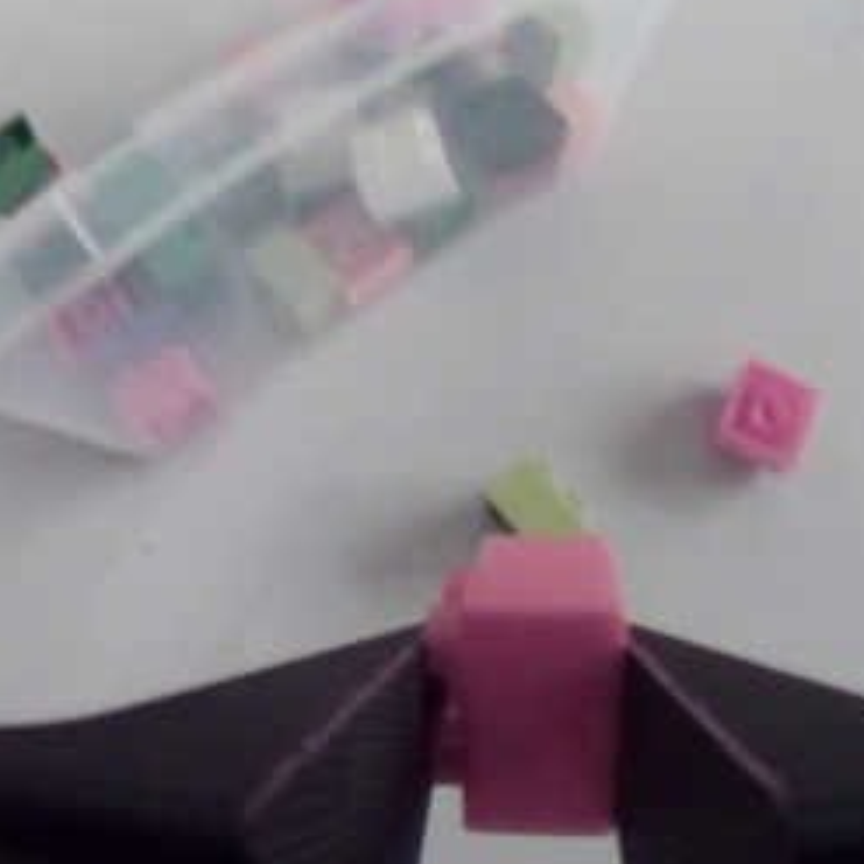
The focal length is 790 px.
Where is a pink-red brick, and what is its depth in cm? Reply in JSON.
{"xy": [536, 697], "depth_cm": 10.2}
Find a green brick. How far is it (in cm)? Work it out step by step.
Position in the image: (536, 501)
Opposite edges: (487, 498), (575, 498)
Size in the image = 575 − 487 = 88 px
Physical size ≈ 2.9 cm
Depth = focal length × physical size / size in the image = 790 × 2.9 / 88 = 26.0 cm
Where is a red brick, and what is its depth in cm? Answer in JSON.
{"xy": [764, 414], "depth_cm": 28.9}
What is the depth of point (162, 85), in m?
0.303
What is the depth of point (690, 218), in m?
0.330
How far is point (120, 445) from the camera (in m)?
0.246
